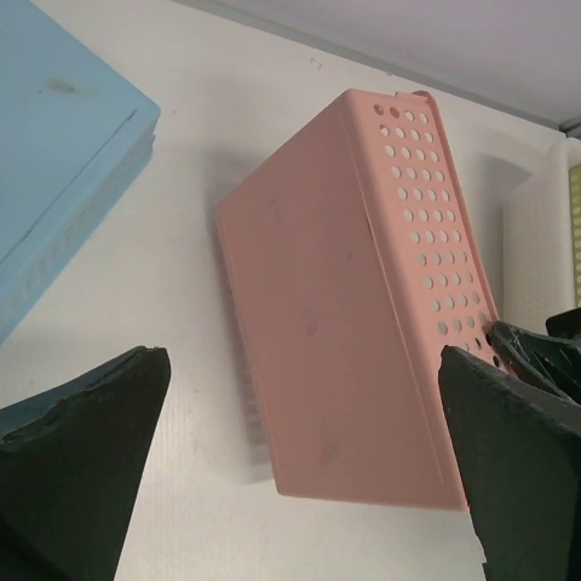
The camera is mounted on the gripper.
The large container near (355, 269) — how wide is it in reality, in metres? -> 0.202 m
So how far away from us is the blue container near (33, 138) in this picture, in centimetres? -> 31.6 cm
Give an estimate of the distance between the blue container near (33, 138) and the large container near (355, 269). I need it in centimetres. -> 23.3 cm
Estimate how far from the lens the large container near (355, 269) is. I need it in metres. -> 0.309 m
